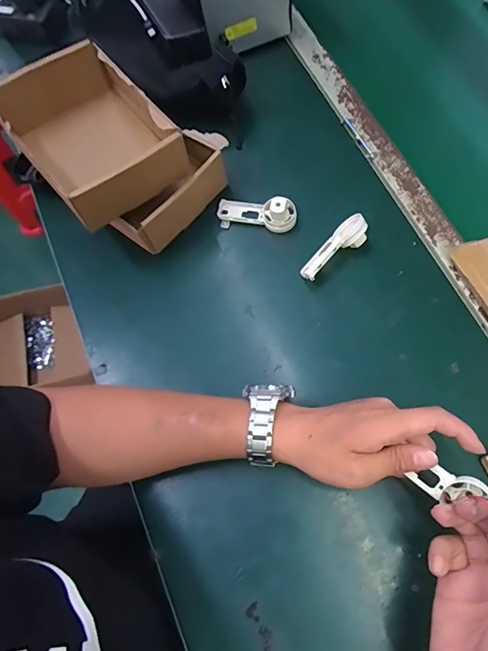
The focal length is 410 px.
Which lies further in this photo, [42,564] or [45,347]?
[45,347]

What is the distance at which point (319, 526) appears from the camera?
36.1 cm

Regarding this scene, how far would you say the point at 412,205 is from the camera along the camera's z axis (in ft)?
1.610

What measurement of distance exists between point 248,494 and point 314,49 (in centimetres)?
62.6

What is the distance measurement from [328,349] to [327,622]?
0.261m

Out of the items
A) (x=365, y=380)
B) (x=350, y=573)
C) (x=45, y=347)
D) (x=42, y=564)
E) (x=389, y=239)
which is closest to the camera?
(x=42, y=564)

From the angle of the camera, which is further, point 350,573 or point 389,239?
point 389,239

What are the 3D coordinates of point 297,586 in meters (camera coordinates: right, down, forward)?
(0.051, 0.240, 0.344)

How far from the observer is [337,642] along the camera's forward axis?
1.048 ft

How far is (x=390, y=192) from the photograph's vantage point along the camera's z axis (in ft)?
1.648

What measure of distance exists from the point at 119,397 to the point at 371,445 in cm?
22.7

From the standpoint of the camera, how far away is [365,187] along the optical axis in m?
0.508

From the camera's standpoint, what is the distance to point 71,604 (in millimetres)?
271

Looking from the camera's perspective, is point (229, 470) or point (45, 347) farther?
point (45, 347)

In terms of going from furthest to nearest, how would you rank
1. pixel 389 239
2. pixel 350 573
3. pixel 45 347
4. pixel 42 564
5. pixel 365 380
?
1. pixel 45 347
2. pixel 389 239
3. pixel 365 380
4. pixel 350 573
5. pixel 42 564

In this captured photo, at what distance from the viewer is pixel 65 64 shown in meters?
0.513

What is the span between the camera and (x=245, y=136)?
1.880ft

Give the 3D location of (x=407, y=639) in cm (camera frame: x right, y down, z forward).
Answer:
(14.4, 27.7, 31.2)

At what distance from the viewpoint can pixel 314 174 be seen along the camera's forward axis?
0.524 m

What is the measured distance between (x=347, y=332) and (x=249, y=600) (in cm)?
28.0

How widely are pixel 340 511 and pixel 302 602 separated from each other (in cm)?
8.5

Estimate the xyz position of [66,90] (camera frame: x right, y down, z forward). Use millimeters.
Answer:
(-202, -272, 553)

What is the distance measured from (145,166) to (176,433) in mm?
266
